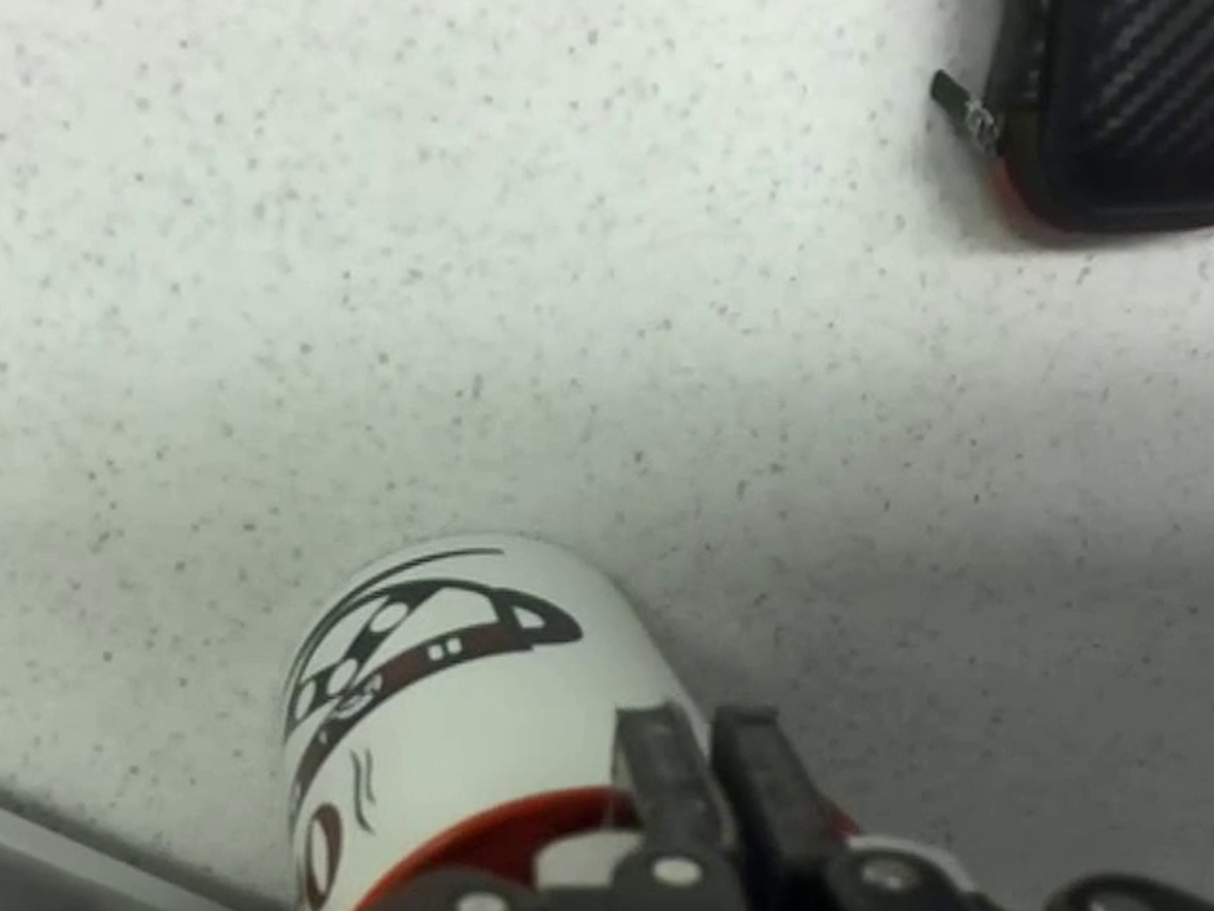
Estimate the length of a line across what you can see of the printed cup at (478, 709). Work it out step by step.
True size ≈ 6.8 cm
Opposite edges: (281, 769), (661, 654)
Apparent size = √((661 − 281)² + (769 − 654)²) = 397 px
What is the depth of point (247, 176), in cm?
24.5
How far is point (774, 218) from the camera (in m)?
0.263
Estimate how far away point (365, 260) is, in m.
0.254
